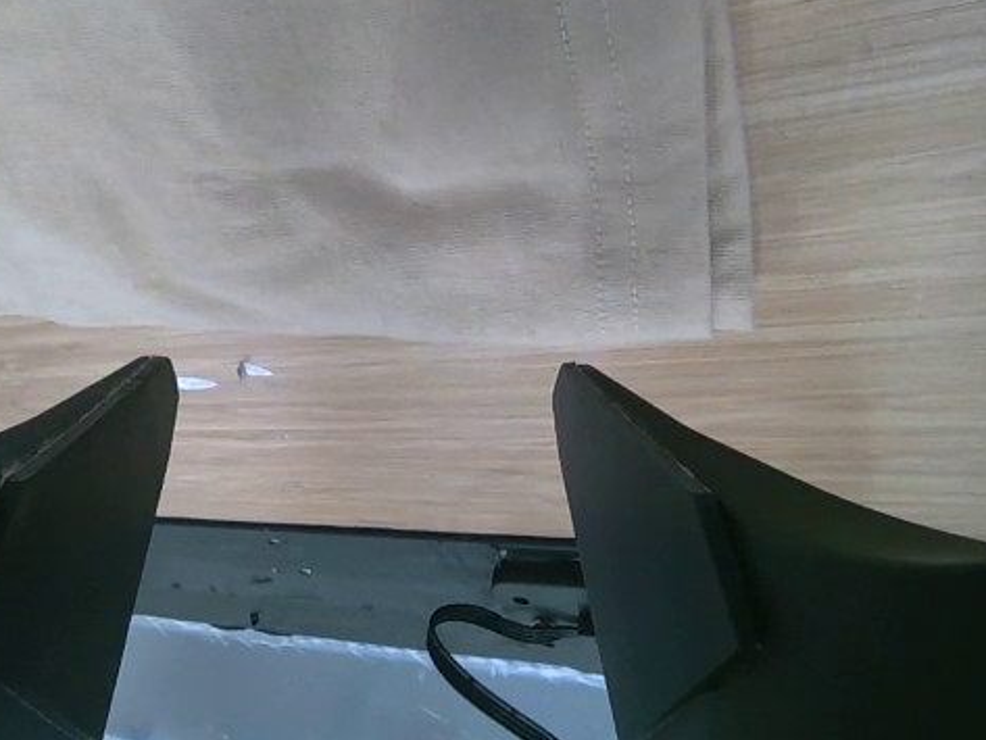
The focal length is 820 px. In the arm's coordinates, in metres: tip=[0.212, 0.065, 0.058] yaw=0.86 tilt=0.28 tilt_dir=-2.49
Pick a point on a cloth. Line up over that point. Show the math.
Cloth: at (378, 67)
Going straight down, the gripper lands at: (420, 202)
Offset right in the picture ≈ -0.010 m
Offset up in the picture ≈ 0.033 m
Picture right, in the arm's axes = (cos(yaw), sin(yaw)) = (cos(0.86), sin(0.86)) = (0.652, 0.758)
Picture up, in the arm's axes = (-sin(yaw), cos(yaw)) = (-0.758, 0.652)
Move = offset right * picture right + offset up * picture up = -0.010 * (0.652, 0.758) + 0.033 * (-0.758, 0.652) = (-0.032, 0.014) m
New position = tip + move = (0.212, 0.065) + (-0.032, 0.014) = (0.180, 0.079) m
Length of the move = sqrt((-0.032)^2 + 0.014^2) = 0.035 m
Lined up to begin with (within 0.02 m)? 0.035 >= 0.02, so no
